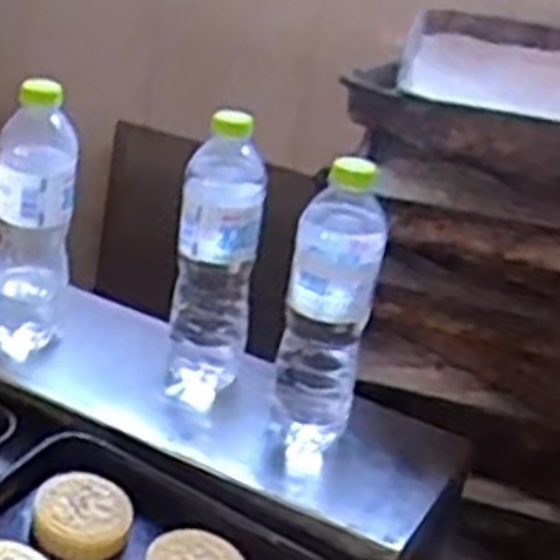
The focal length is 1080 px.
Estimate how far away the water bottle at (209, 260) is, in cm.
87.4
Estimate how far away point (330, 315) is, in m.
0.778
